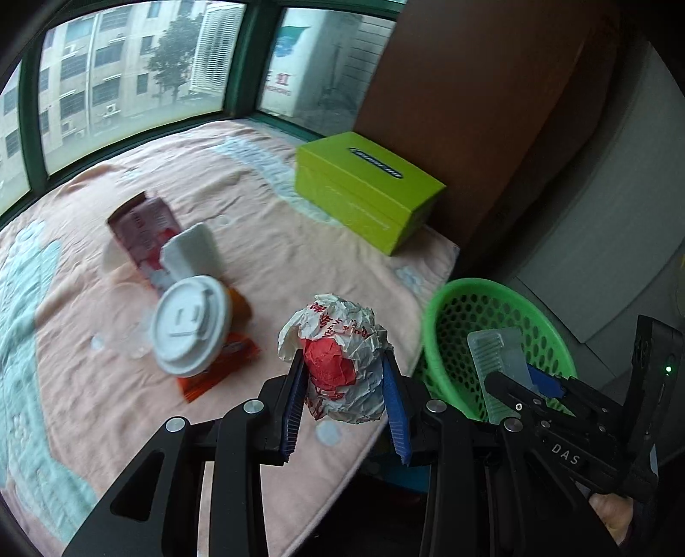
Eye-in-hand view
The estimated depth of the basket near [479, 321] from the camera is 40.9 cm.
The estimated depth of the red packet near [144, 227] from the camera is 21.8 cm.
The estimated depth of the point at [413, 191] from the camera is 35.0 cm.
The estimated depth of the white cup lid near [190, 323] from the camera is 18.4 cm.
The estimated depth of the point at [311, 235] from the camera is 37.0 cm.
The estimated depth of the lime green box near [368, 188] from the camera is 33.7 cm.
